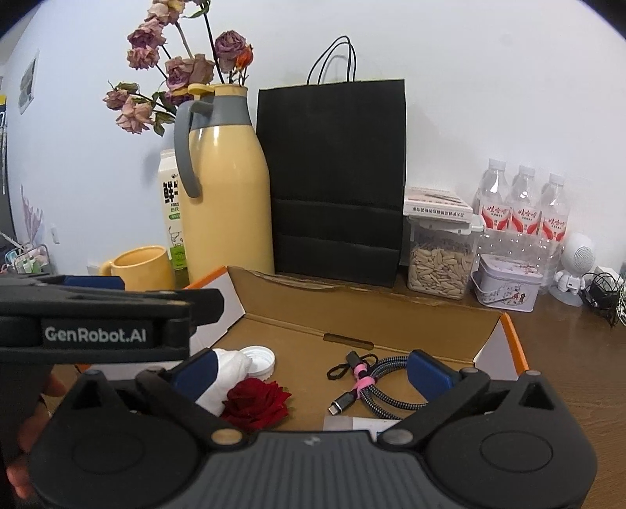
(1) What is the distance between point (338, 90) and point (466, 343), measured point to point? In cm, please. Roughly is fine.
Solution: 40 cm.
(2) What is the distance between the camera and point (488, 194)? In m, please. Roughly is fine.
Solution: 0.42 m.
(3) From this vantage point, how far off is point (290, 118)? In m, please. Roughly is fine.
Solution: 0.42 m.
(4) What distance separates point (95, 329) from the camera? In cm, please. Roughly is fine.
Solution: 7 cm.
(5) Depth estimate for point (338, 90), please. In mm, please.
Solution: 376 mm.
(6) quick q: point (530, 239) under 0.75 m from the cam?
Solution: Yes.
